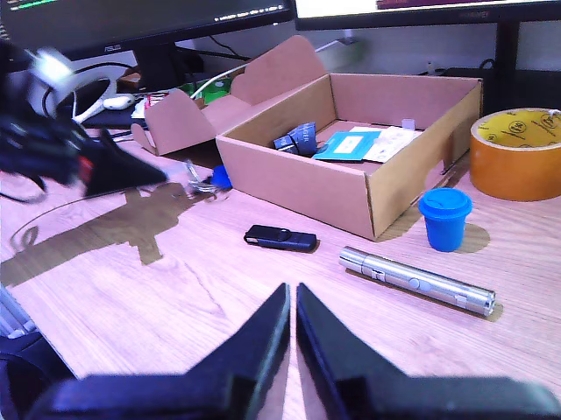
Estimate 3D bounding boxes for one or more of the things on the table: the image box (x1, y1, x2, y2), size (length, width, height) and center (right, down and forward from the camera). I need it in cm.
silver metal flashlight: [339, 247, 495, 317], [10.9, 1.4, 1.8], [9.3, 5.3, 28.6] cm

